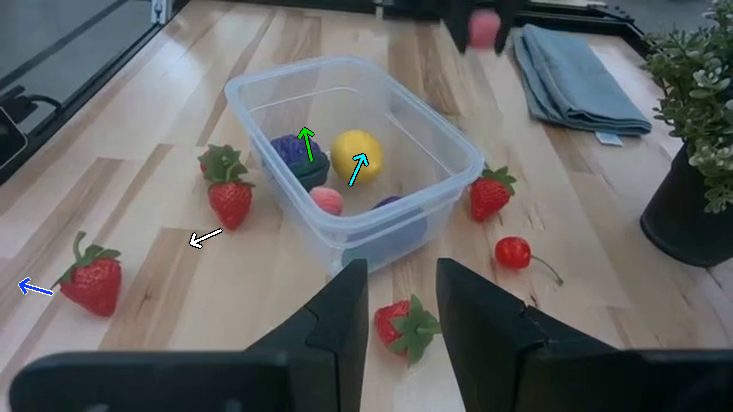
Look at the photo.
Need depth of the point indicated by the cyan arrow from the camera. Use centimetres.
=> about 29.7 centimeters
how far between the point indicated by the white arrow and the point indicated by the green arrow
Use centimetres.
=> about 13.2 centimeters
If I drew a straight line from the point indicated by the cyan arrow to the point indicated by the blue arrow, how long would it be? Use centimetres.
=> about 24.8 centimeters
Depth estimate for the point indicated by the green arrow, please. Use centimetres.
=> about 32.8 centimeters
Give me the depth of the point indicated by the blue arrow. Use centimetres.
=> about 24.0 centimeters
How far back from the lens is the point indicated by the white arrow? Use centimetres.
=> about 27.2 centimeters
